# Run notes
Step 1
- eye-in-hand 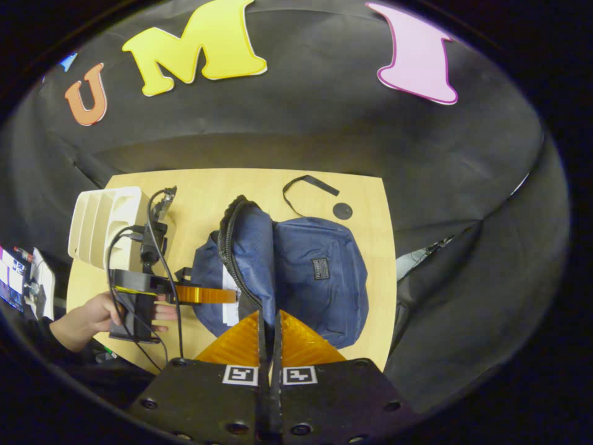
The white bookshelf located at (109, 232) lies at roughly 31.6 centimetres from the camera.
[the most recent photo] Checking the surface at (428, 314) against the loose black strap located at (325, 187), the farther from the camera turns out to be the surface at (428, 314).
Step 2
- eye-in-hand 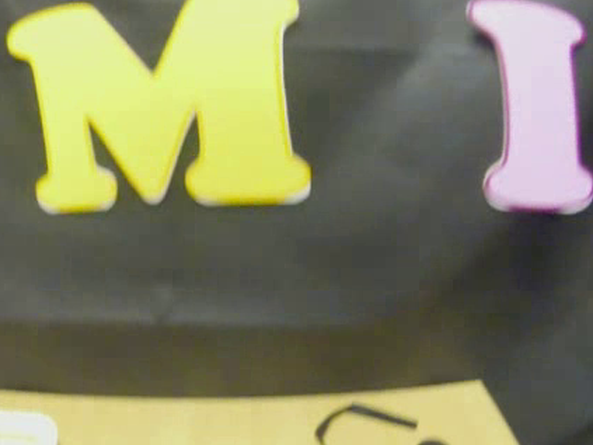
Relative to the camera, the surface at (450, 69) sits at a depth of 50.0 centimetres.
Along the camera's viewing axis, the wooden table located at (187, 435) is 57.3 centimetres out.
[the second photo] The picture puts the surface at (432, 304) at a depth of 60.0 centimetres.
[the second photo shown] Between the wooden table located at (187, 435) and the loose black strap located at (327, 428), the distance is 21.0 centimetres.
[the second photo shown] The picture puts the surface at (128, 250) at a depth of 55.2 centimetres.
